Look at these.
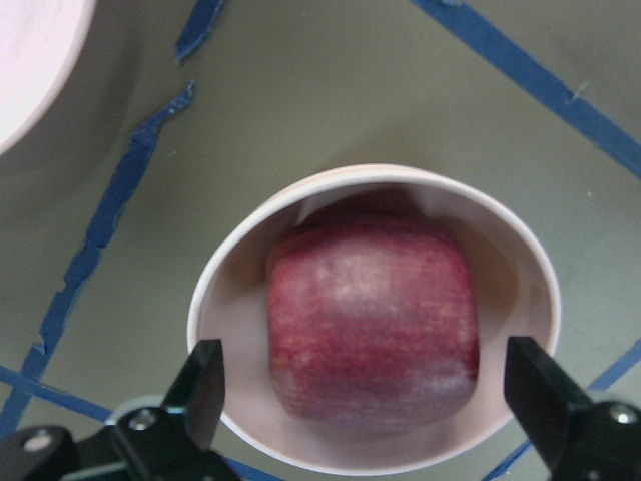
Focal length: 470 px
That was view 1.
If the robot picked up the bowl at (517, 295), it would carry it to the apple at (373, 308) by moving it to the left in the frame.
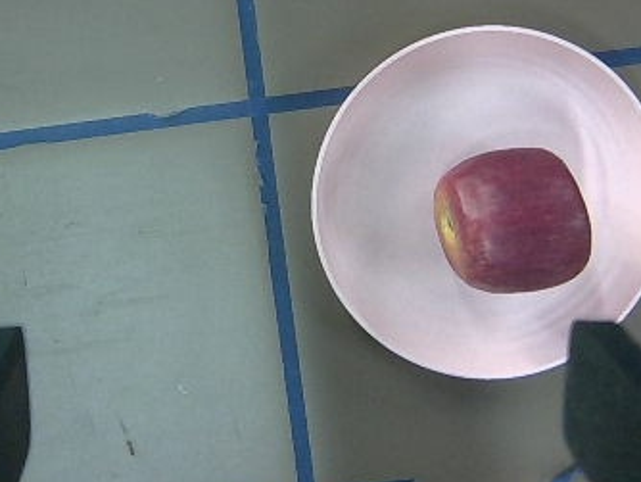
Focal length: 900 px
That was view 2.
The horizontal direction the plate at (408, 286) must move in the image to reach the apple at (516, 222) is right.
